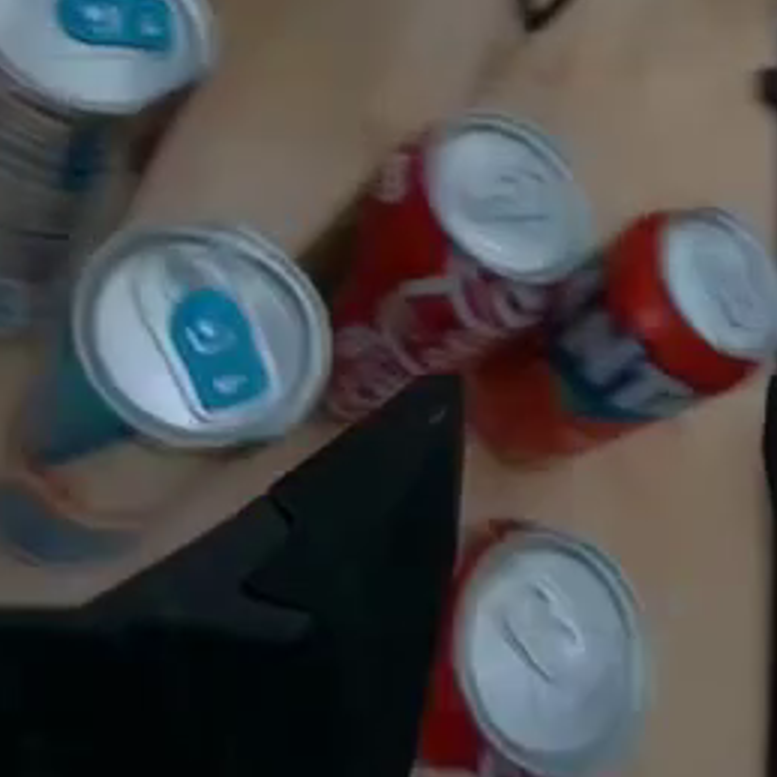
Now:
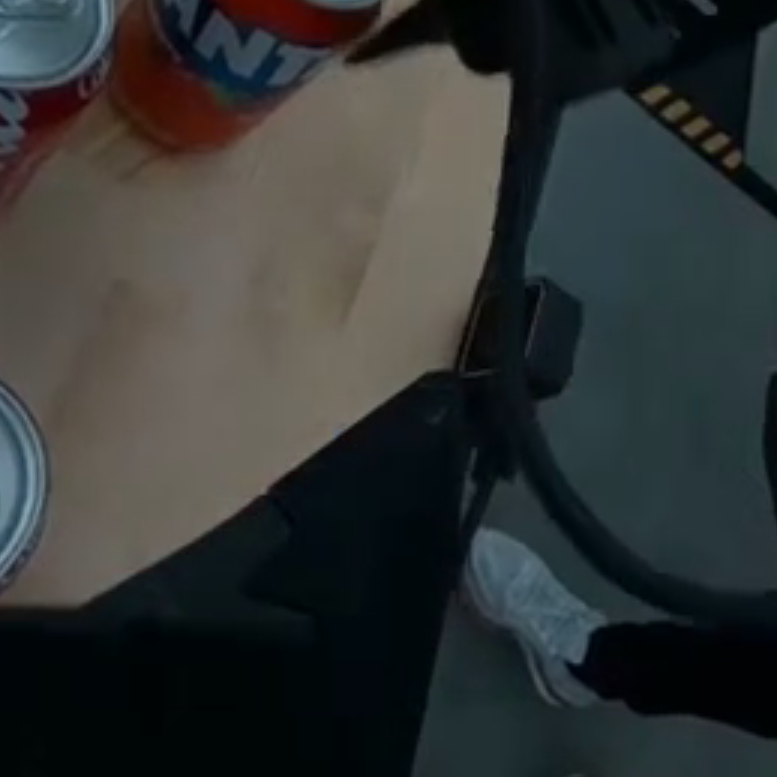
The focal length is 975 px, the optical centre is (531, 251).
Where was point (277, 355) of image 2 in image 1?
[634, 485]
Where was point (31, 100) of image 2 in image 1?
[546, 288]
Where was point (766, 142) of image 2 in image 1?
out of view
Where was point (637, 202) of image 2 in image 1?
hidden
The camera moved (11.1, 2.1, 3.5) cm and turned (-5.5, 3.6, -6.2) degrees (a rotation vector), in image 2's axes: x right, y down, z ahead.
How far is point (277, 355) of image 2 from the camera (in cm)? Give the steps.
In image 1: (634, 485)
Lens distortion: small
Without the rotation = (634, 485) rotated by (5.5, -3.6, 6.2) degrees = (551, 394)
Disparity in x = 551 - 277 = 274 px
Pixels from centre = 551 - 531 = 20 px
Depth = (focal length * move right - pixels from centre * move ahead) / disparity = (975 * 11.1 - 20 * 3.5) / 274 = (10822.5 - 70) / 274 = 10752.5 / 274 = 39.2 cm
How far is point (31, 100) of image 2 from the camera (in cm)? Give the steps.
In image 1: (546, 288)
Lens distortion: small
Without the rotation = (546, 288) rotated by (5.5, -3.6, 6.2) degrees = (486, 193)
Disparity in x = 486 - 31 = 455 px
Pixels from centre = 486 - 531 = -45 px
Depth = (focal length * move right - pixels from centre * move ahead) / disparity = (975 * 11.1 - (-45) * 3.5) / 455 = (10822.5 - (-157.5)) / 455 = 10980 / 455 = 24.1 cm
